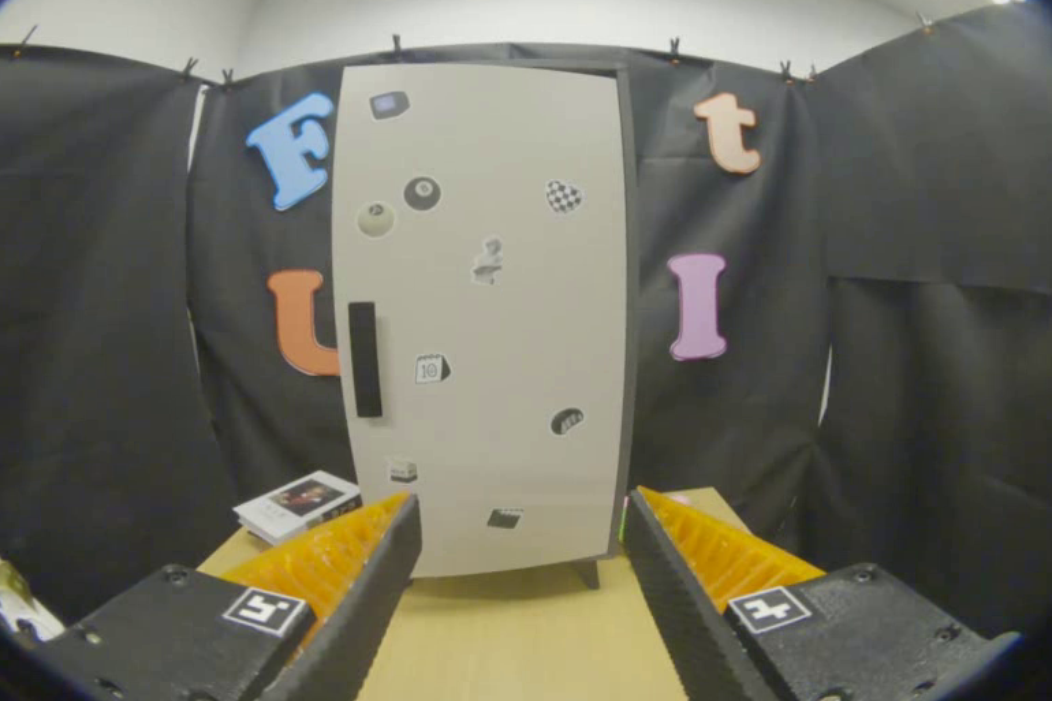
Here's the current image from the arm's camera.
Turning the picture 90 degrees clockwise into portrait, which half would hold the small white box @ column 298, row 504, the top or bottom?
top
Suppose the image is mirrored so that its left and right trade places. Is the dark vertical handle then on the left or right side?
right
